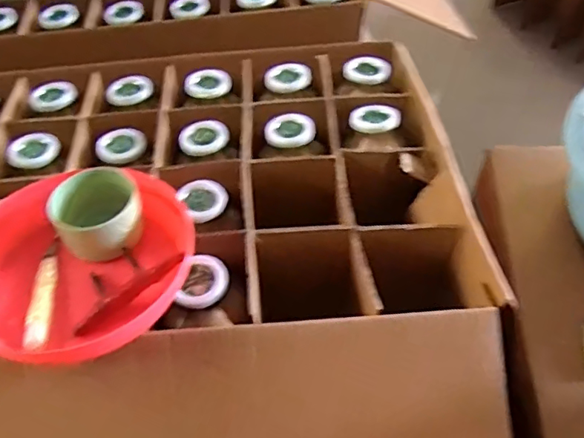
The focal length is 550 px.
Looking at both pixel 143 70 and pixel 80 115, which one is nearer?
pixel 80 115

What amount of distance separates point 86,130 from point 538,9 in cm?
140.2

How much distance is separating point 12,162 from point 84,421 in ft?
1.25

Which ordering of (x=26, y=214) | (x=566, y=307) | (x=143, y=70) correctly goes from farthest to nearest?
1. (x=143, y=70)
2. (x=566, y=307)
3. (x=26, y=214)

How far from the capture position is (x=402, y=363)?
540 mm

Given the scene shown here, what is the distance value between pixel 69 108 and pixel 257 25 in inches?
14.00

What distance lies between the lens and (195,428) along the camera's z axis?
1.731 ft

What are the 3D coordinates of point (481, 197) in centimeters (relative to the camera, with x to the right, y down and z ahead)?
(29.3, -3.3, 87.5)

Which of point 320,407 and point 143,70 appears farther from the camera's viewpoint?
point 143,70

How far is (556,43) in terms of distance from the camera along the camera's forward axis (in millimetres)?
1603

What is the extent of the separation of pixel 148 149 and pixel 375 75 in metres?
0.35

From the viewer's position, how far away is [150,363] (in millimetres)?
513

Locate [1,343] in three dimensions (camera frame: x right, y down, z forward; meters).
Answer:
(-0.272, 0.116, 0.497)

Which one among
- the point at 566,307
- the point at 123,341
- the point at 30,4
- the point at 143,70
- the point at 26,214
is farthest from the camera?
the point at 30,4

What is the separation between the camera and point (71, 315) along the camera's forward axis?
530 mm

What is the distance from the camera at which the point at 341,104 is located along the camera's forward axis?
2.536 feet

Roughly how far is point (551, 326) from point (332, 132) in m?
0.36

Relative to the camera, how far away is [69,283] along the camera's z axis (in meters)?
0.56

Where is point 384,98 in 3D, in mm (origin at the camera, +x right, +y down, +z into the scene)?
(128, -169, 782)

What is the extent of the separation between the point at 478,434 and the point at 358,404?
4.38 inches

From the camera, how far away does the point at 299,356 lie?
0.54 metres

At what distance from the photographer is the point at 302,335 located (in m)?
0.53
